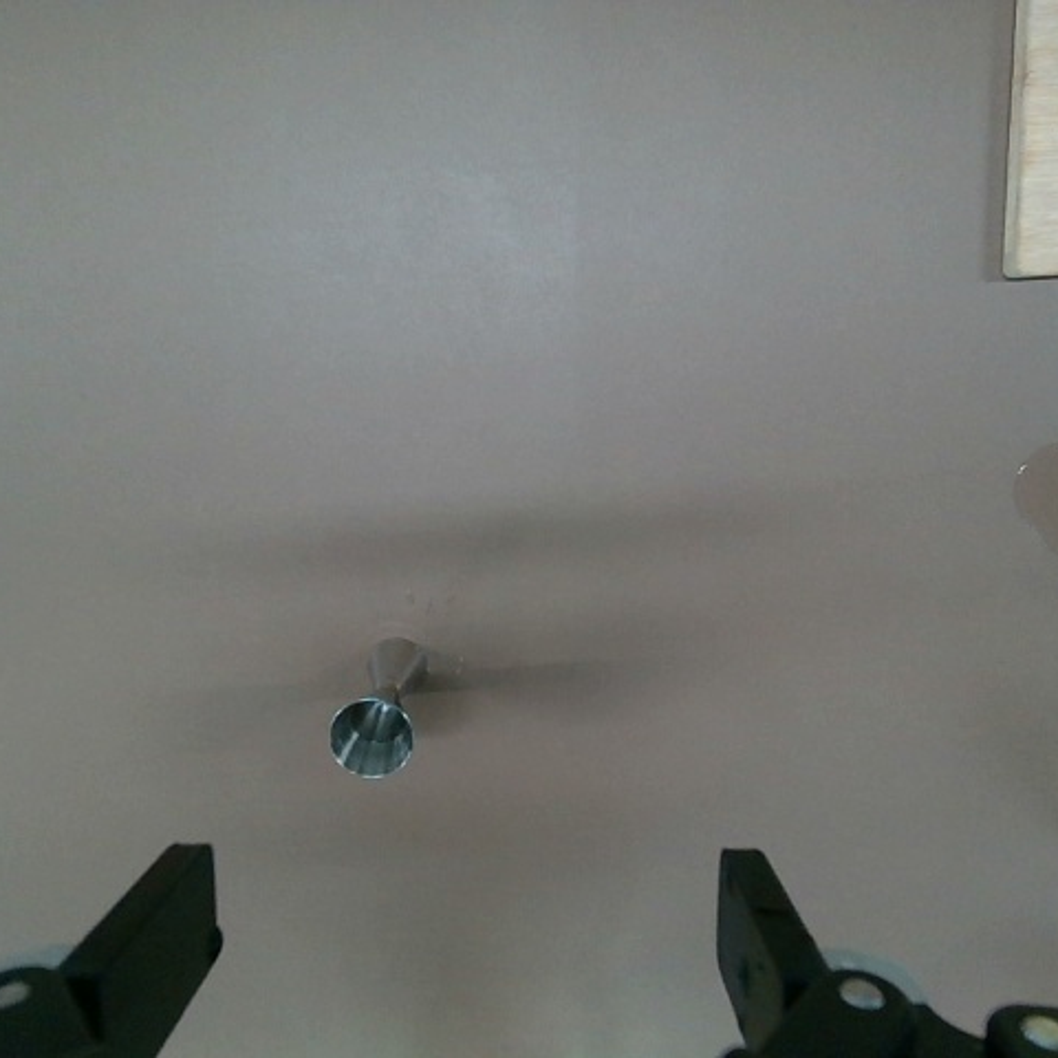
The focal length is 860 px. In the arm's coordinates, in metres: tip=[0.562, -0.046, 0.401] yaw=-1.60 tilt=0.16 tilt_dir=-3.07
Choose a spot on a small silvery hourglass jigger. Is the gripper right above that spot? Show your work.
Small silvery hourglass jigger: at (373, 737)
Going straight down, the gripper lands at: (499, 483)
Offset right in the image ≈ -0.075 m
Offset up in the image ≈ -0.128 m
Image right, in the arm's axes = (cos(yaw), sin(yaw)) = (cos(-1.60), sin(-1.60)) = (-0.029, -1.000)
Image up, in the arm's axes = (-sin(yaw), cos(yaw)) = (1.000, -0.029)
Move = offset right × image right + offset up × image up = -0.075 × (-0.029, -1.000) + (-0.128) × (1.000, -0.029) = (-0.126, 0.079) m
Target = tip + move = (0.562, -0.046) + (-0.126, 0.079) = (0.436, 0.033) m
Length of the move = √((-0.126)² + 0.079²) = 0.149 m
Lined up (within 0.02 m)? 0.149 ≥ 0.02, so no
